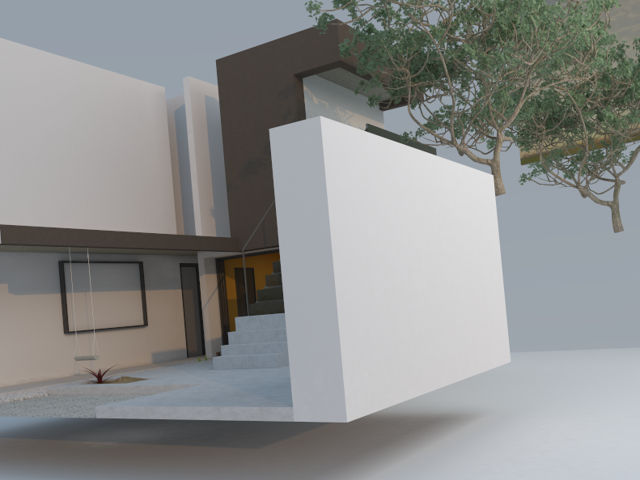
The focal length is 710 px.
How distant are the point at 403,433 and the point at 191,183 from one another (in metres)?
9.31

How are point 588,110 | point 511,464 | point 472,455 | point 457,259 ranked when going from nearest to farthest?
point 511,464
point 472,455
point 457,259
point 588,110

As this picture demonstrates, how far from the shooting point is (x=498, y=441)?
7.27 meters

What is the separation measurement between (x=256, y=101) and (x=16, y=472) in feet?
26.8

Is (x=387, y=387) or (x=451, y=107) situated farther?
(x=451, y=107)

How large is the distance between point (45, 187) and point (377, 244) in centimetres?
828

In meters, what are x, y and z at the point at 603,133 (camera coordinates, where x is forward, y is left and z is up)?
(17.44, -6.72, 2.50)

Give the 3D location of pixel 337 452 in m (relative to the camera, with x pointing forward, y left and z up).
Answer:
(7.37, -0.19, -2.22)

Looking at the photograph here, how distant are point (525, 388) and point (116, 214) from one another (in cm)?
812

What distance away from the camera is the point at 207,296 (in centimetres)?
1450

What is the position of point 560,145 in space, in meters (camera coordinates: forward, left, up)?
(22.62, -7.42, 2.90)

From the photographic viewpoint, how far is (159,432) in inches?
378

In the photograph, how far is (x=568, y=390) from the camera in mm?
10457

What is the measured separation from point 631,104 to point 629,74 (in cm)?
85

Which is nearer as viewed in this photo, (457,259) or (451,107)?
(457,259)

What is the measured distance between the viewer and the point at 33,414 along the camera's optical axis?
24.5 ft

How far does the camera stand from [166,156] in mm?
15211

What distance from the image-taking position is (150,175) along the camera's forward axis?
1471 cm

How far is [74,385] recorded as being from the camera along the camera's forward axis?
9.48m

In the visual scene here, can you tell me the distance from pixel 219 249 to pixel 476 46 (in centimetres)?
578

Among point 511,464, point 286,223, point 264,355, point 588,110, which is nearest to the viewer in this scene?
point 286,223

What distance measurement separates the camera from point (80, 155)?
13220 millimetres

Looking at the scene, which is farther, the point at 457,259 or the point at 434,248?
the point at 457,259
